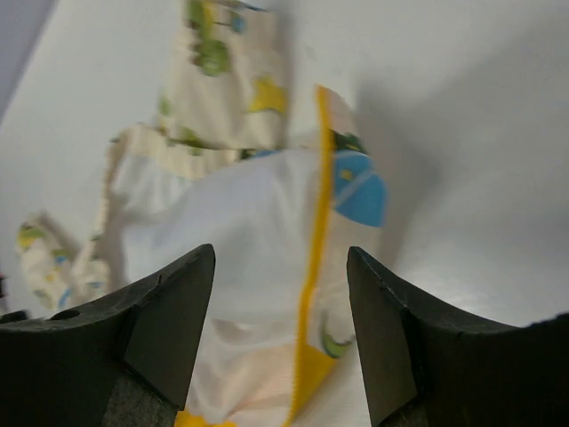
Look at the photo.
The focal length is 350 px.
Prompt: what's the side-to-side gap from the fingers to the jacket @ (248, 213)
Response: 0.02 metres left

